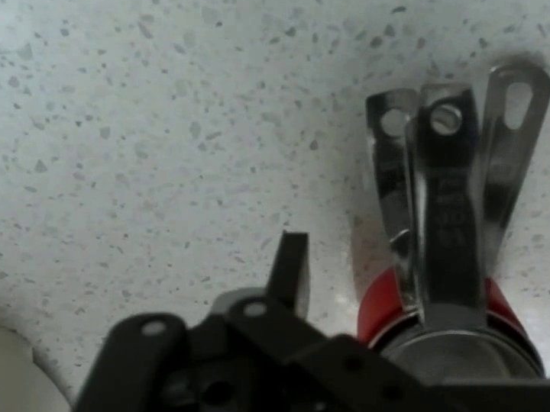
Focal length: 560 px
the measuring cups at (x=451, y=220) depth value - 15 centimetres.
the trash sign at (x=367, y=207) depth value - No trash sign in this image.
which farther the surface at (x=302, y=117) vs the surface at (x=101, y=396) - The surface at (x=302, y=117).
